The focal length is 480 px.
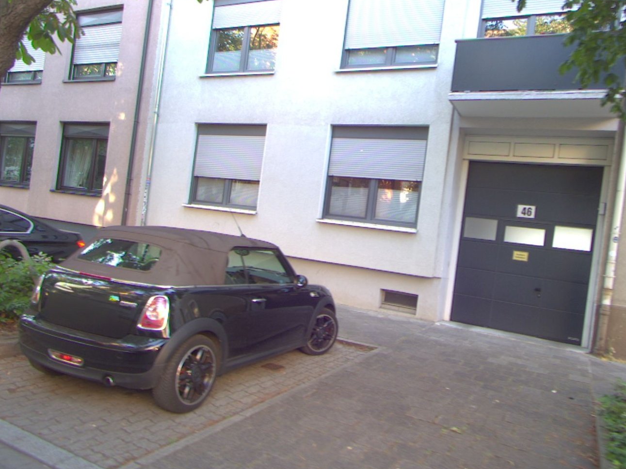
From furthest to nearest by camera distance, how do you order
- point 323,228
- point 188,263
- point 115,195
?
point 115,195 > point 323,228 > point 188,263

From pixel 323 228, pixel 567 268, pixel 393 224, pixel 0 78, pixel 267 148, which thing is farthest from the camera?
pixel 267 148

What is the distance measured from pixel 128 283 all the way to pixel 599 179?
7.66m

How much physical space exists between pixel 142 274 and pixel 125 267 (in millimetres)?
299

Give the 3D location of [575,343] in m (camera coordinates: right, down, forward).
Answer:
(4.58, 1.82, 7.89)

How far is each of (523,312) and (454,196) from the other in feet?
7.85

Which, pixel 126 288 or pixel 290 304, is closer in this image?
pixel 126 288

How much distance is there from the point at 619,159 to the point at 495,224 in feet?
7.64

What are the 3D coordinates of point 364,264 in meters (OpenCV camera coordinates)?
(1.03, 0.57, 9.30)

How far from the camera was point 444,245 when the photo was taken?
8.61 m

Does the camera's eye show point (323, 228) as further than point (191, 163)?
No

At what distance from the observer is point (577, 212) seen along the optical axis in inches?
317

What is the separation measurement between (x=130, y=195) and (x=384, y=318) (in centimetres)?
756

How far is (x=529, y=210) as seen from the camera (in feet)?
27.7

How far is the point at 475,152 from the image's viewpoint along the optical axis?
890cm

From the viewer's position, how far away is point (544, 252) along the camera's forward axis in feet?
27.1

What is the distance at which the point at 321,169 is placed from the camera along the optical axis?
32.5ft

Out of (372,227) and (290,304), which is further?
(372,227)

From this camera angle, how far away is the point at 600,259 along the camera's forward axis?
7.55 m

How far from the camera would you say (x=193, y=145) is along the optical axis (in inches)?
466

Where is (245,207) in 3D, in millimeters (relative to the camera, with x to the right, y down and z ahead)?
(-1495, -587, 11036)

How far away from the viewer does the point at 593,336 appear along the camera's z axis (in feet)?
23.6

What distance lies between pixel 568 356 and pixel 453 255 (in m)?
2.76
